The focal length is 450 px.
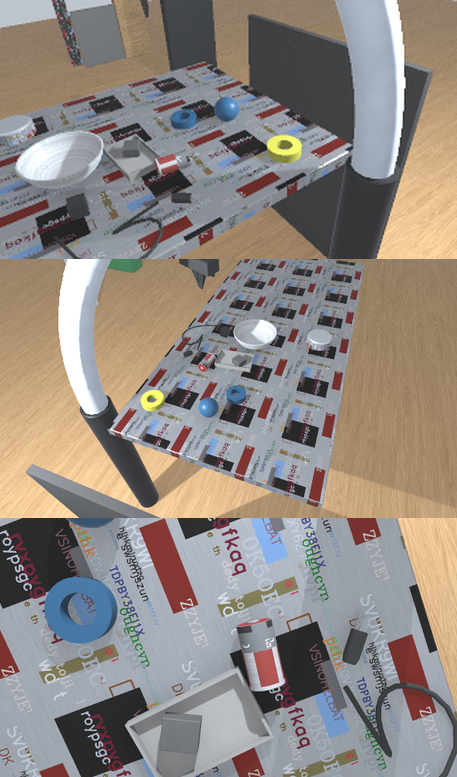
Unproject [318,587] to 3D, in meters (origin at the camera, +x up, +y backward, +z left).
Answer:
(0.056, -0.418, -0.085)

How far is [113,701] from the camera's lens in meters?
0.441

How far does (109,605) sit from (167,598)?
0.052m

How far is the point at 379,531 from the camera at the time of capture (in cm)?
40.8

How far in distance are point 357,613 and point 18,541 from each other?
319mm

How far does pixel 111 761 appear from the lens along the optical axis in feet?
1.478

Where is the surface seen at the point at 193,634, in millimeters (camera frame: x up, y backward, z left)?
(12, -428, 33)

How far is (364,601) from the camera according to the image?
1.374 feet

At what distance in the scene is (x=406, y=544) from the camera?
3.457 feet

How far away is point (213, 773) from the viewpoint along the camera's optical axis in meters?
0.450

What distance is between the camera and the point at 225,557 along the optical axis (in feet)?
1.364

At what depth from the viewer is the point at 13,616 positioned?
42.9 cm

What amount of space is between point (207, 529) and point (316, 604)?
0.123m

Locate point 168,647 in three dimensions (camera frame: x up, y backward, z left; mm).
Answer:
(0, -431, 57)

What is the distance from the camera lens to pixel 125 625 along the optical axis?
0.428 meters
